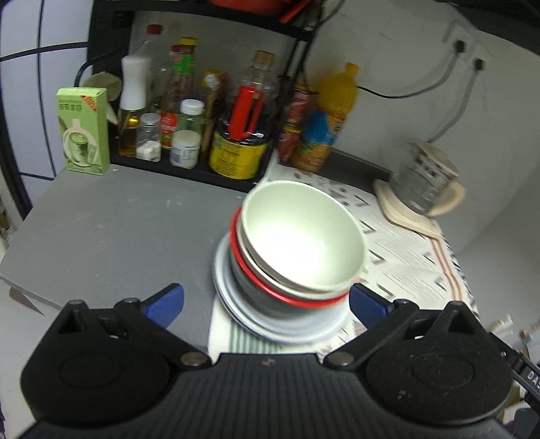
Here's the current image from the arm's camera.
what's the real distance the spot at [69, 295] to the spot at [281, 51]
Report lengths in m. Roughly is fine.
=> I'd say 0.58 metres.
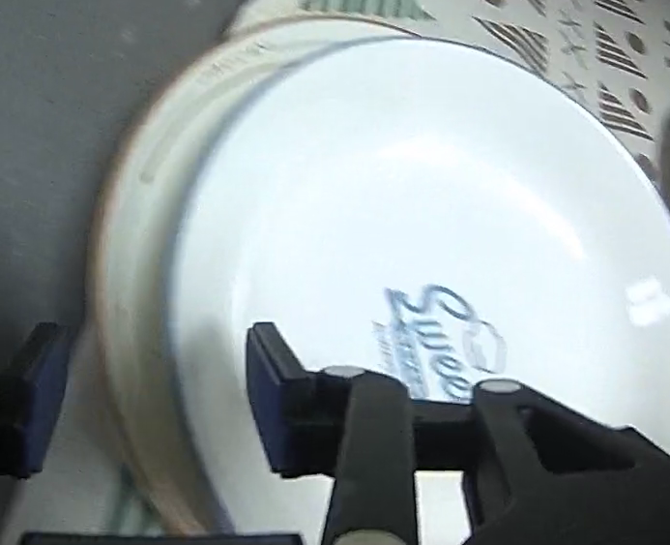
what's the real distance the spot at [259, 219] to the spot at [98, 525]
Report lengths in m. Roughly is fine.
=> I'd say 0.10 metres.
